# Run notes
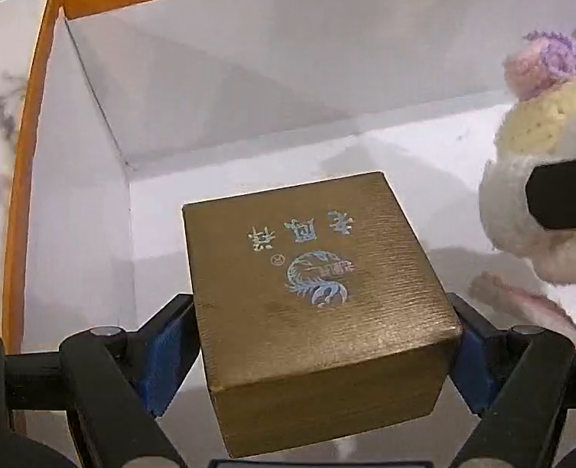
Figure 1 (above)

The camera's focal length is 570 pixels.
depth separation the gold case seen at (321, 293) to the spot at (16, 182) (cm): 2.1
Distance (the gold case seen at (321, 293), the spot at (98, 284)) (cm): 11.0
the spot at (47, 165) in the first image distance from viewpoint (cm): 17.6
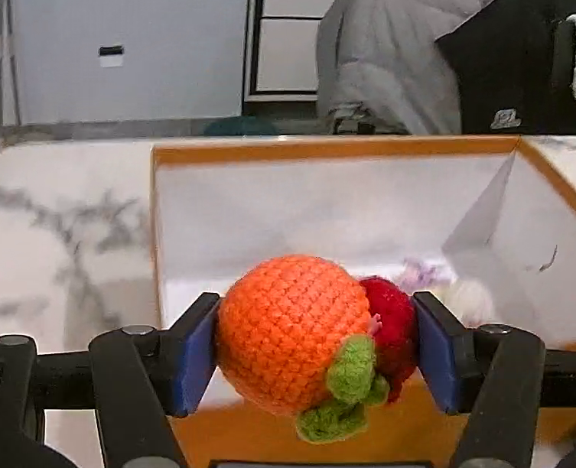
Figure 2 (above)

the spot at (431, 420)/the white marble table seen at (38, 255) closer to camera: spot at (431, 420)
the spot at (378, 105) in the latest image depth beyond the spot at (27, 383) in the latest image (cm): 93.2
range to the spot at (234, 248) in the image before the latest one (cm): 13.7
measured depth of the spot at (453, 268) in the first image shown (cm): 25.1
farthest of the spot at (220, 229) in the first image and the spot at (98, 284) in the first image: spot at (98, 284) in the first image
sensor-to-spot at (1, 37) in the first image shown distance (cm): 38.4
